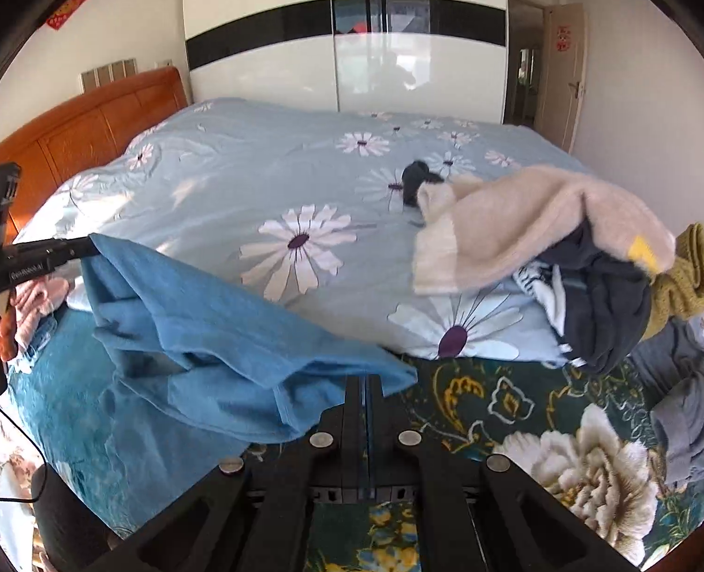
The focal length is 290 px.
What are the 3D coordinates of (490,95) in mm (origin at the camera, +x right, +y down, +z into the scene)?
(828, -1194, 1314)

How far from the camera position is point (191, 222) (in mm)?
559

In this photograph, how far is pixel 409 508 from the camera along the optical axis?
0.186 metres

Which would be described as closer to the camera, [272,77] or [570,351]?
[570,351]

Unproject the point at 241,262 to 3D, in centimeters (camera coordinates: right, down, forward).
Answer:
(-17.2, -3.9, 42.2)

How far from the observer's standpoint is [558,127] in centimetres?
199.8

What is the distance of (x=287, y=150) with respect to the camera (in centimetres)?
86.5

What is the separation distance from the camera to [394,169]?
0.677 m

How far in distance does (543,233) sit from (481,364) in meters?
0.163

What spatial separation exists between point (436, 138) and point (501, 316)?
2.683 feet

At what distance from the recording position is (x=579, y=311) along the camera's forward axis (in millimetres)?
248

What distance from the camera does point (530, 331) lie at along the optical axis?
0.279 metres

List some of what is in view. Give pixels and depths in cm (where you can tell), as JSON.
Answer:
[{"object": "blue garment", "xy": [210, 325]}, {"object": "wooden headboard", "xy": [80, 124]}, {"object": "dark floral blanket", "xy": [545, 432], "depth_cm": 21.1}]

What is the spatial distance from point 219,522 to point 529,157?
1.072 meters

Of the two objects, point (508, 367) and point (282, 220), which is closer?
point (508, 367)

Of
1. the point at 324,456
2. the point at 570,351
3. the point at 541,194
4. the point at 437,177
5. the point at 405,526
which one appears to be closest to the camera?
the point at 324,456

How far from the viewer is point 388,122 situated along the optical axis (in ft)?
3.635

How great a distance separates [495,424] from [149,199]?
1060 mm
